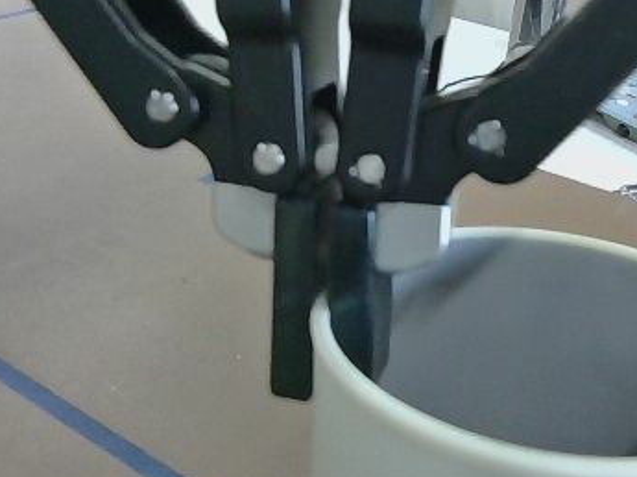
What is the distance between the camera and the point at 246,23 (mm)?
Roughly 121 millimetres.

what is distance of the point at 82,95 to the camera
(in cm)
72.4 centimetres.

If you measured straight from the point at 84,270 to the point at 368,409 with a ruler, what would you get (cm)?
My estimate is 40.2 centimetres.

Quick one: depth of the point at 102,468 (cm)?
I'd estimate 36.5 centimetres.

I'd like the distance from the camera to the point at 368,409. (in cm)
The point at 368,409 sits about 11.7 centimetres away.

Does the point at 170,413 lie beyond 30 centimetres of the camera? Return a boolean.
True

